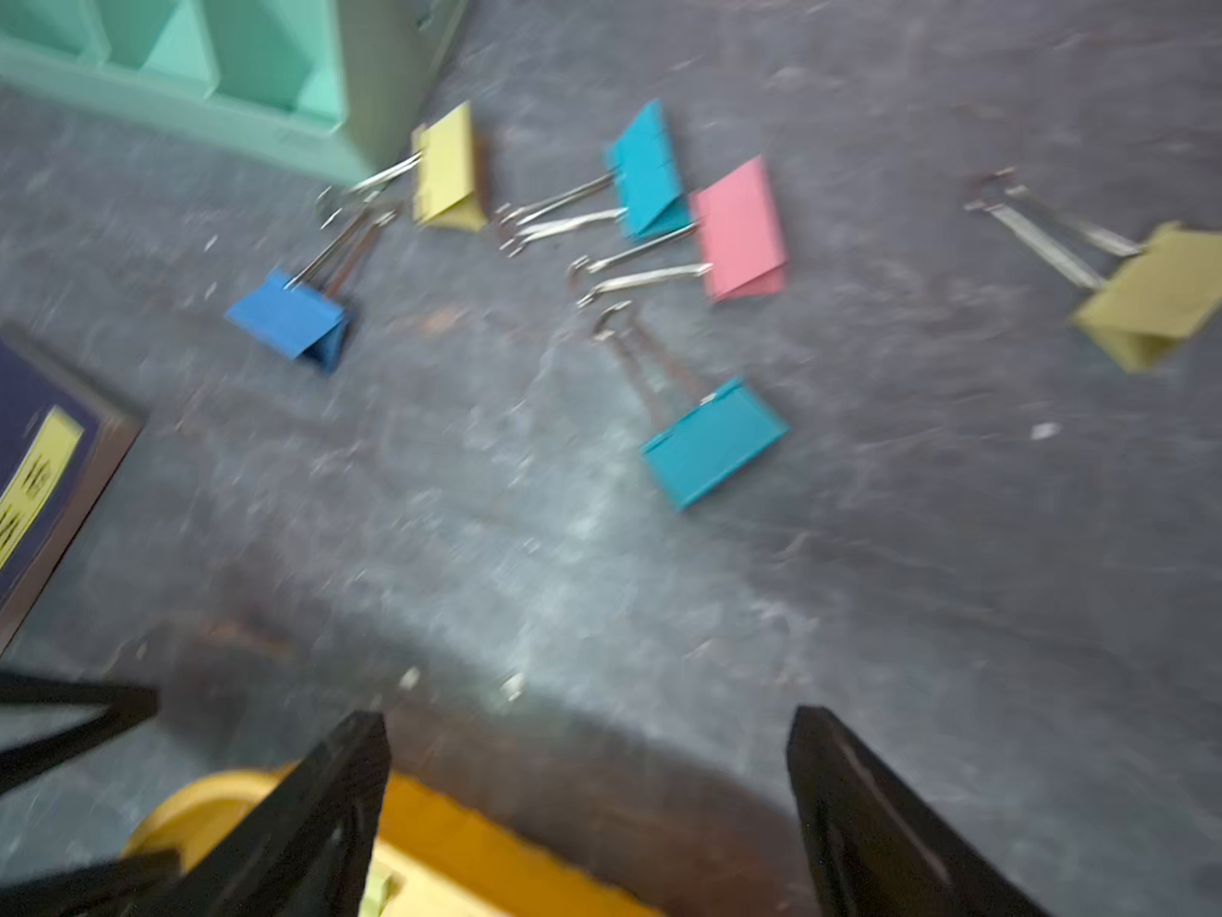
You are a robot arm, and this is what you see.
**Question:** Tallying items from right to left across the image, does the yellow clip seen at (449, 205) get tallied before the blue binder clip seen at (699, 450)?
**Answer:** No

**Question:** Which side of the blue binder clip seen at (699, 450), left or right in the camera view, faces away from the yellow clip seen at (449, 205)?
**Answer:** Right

**Question:** If the picture loses rows of pixels from its top, does the blue binder clip seen at (699, 450) outlast the yellow clip seen at (449, 205)?
**Answer:** Yes

